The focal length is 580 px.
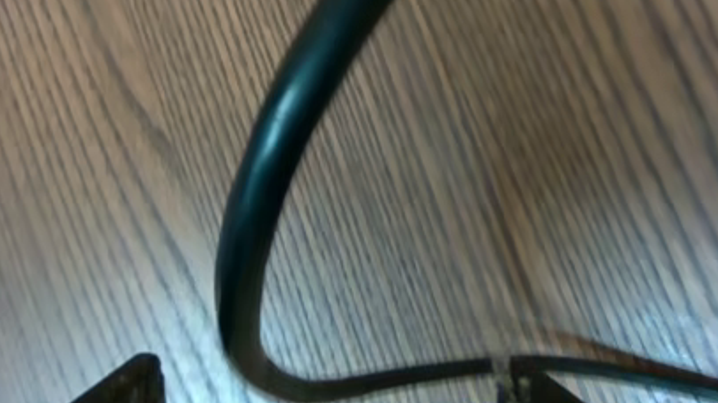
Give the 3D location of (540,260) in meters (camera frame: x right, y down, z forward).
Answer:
(0.050, 0.016, 0.160)

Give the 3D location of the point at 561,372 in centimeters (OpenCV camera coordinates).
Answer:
(5.5, 4.6, 15.9)

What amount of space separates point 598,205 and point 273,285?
0.097 m

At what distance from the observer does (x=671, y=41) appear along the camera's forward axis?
0.150 metres

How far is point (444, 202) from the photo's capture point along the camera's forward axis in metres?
0.166

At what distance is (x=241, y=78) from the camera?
18.1cm

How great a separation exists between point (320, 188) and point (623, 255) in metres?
0.086

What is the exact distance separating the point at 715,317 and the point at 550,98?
2.74 inches

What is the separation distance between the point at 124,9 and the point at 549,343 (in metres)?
0.171

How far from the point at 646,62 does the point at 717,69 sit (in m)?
0.017

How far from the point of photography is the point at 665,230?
152mm

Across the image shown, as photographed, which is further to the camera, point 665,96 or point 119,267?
point 119,267

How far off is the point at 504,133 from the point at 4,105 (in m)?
0.178

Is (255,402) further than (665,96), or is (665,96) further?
(255,402)

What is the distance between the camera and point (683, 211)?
0.151 metres

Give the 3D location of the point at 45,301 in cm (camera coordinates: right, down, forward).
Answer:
(-11.3, 3.6, 20.3)

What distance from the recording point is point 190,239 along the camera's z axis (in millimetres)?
187

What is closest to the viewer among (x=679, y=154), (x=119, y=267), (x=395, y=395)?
(x=679, y=154)

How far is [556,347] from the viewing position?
16.0cm

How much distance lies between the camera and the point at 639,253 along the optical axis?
15.4 cm

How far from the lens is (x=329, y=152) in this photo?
17.4 cm

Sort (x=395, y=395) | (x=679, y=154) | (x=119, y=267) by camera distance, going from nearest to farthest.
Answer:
(x=679, y=154)
(x=395, y=395)
(x=119, y=267)

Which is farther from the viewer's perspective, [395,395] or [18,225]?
[18,225]
